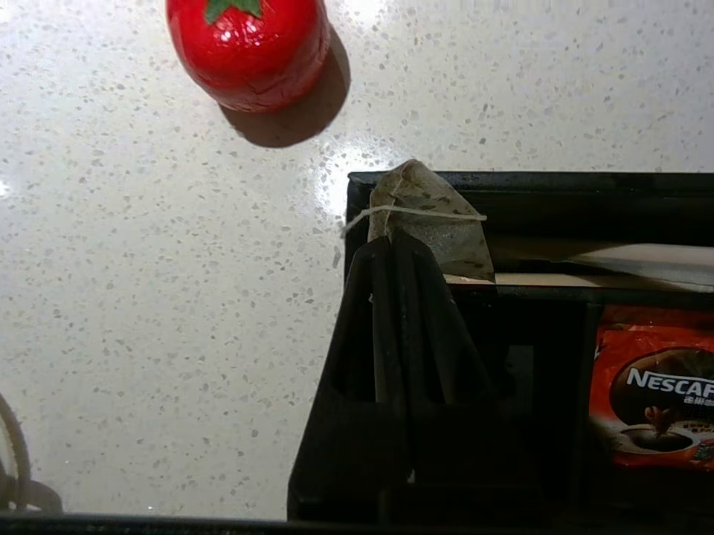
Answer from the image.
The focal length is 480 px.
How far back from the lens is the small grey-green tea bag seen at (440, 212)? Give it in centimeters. 14.9 centimeters
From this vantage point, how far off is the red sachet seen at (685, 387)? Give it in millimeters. 181 millimeters
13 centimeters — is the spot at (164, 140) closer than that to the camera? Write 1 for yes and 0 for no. 0
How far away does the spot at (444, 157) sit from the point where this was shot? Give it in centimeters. 25.1 centimeters
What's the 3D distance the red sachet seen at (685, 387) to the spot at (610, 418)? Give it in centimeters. 3.1 centimeters
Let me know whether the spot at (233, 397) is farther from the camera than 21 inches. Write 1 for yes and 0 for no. 0
